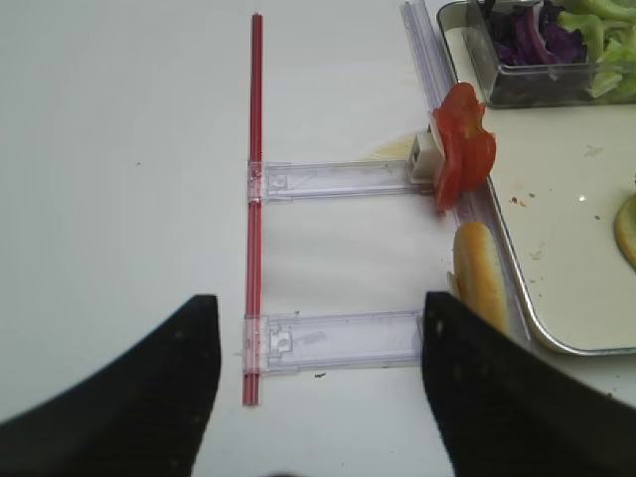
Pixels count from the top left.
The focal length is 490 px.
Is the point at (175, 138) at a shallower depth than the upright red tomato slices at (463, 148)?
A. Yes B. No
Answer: B
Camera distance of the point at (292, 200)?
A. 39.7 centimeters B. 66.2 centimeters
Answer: A
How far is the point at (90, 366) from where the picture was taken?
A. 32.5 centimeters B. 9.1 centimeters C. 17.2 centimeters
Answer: A
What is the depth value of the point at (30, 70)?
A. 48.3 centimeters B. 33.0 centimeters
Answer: A
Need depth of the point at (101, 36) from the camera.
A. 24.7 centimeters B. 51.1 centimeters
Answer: B
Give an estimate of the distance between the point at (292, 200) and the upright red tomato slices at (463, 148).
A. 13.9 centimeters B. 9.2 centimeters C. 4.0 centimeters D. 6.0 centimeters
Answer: A
